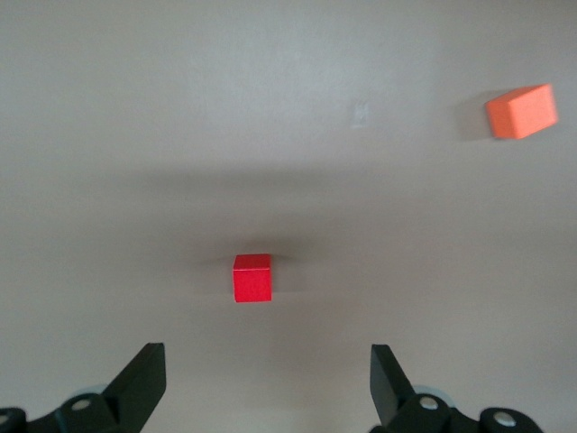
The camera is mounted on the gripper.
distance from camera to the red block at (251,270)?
444 millimeters from the camera.
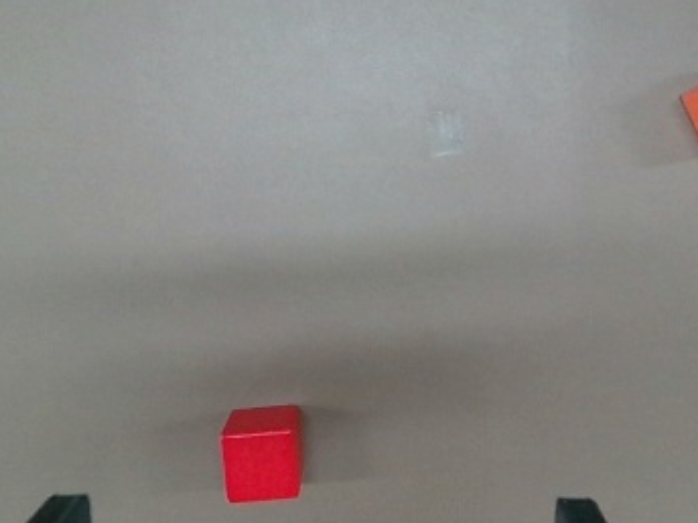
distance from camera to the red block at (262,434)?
519 millimeters from the camera.
